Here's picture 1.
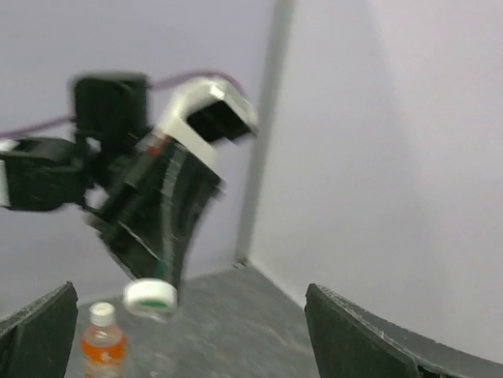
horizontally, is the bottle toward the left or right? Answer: left
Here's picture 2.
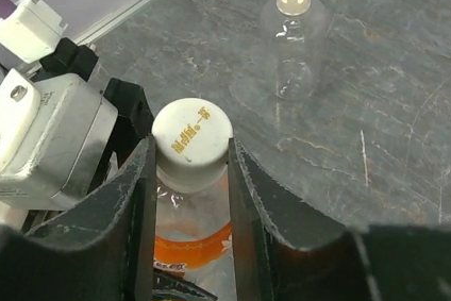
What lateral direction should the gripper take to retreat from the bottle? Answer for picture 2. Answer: left
